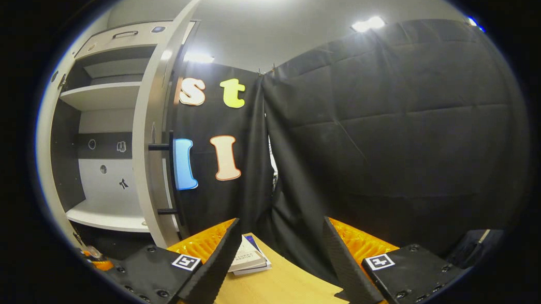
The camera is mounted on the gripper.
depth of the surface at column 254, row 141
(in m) 1.151 m.
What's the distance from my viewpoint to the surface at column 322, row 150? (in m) 0.794 m.
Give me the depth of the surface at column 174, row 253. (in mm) 69 mm.
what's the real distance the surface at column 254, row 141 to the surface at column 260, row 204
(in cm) 50.6 cm.
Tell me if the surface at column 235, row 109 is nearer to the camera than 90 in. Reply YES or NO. YES.
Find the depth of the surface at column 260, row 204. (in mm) 1095 mm.
